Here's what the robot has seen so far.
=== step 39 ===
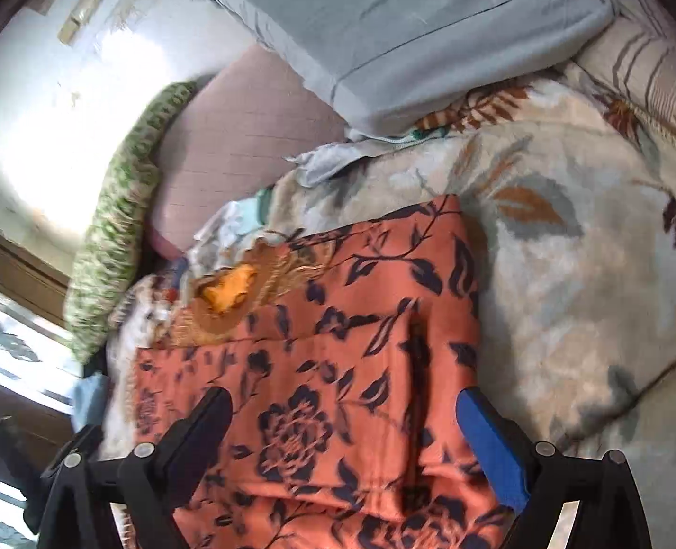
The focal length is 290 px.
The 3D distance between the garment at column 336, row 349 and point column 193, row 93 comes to 689 millimetres.
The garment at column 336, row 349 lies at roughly 191 millimetres from the camera.
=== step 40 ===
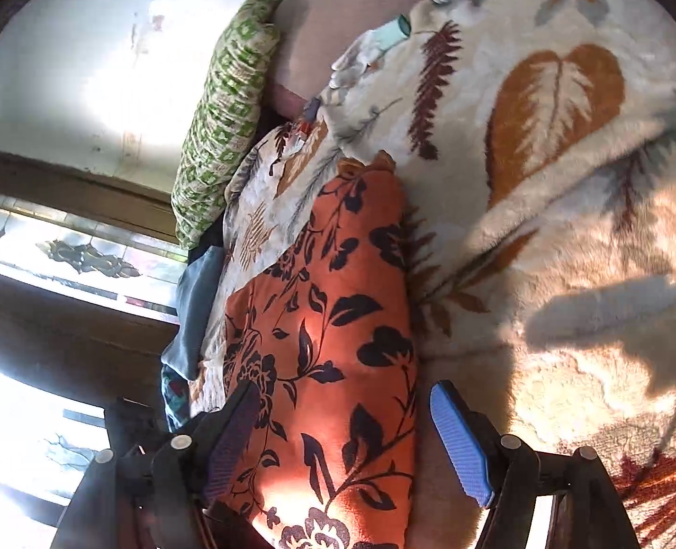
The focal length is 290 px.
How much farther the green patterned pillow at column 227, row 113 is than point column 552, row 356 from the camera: 403 millimetres.
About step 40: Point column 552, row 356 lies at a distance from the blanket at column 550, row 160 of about 113 millimetres.
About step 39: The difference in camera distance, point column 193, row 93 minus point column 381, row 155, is 251 millimetres.
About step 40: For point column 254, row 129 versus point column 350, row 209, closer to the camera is point column 350, row 209.
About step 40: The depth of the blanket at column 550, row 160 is 129 millimetres.
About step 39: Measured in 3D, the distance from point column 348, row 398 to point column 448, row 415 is 62 millimetres.
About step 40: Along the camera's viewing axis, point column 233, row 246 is 638 millimetres out.
